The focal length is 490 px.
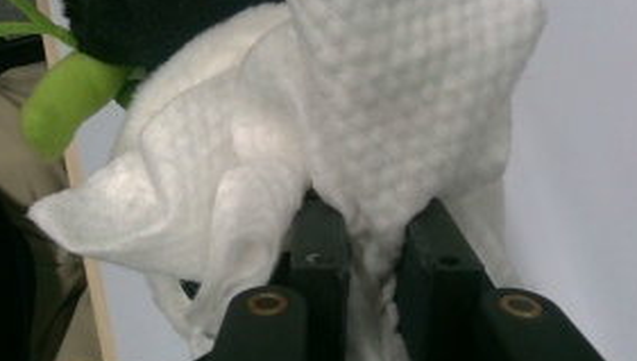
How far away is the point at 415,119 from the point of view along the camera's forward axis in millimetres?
87

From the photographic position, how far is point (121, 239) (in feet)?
0.29

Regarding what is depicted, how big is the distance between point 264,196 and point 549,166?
0.20 metres

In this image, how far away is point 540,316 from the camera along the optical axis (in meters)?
0.07

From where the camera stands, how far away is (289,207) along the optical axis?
3.66 inches

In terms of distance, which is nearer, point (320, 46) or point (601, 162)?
point (320, 46)

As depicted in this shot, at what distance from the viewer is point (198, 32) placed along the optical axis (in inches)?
4.74

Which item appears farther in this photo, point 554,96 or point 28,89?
point 28,89

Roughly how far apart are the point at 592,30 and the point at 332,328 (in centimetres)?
25.7

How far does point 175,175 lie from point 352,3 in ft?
0.14

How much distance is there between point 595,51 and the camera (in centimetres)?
25.9

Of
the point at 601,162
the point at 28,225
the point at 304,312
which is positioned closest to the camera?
the point at 304,312

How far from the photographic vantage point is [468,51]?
86 mm

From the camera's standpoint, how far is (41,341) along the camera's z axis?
330 mm

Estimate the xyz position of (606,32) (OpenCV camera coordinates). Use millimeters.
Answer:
(152, -78, 262)

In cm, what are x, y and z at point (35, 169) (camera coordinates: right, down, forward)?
(-19.6, -0.8, 33.7)

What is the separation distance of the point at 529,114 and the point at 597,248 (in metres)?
0.07

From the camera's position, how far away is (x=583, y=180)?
9.47 inches

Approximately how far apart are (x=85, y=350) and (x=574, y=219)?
0.31 metres

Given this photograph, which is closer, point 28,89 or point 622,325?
point 622,325

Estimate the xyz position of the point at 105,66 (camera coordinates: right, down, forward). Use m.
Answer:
(-0.057, -0.030, 0.132)

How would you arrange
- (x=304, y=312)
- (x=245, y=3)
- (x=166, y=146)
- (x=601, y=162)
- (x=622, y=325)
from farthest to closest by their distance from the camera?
(x=601, y=162) > (x=622, y=325) > (x=245, y=3) > (x=166, y=146) > (x=304, y=312)

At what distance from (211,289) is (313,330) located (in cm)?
2.6
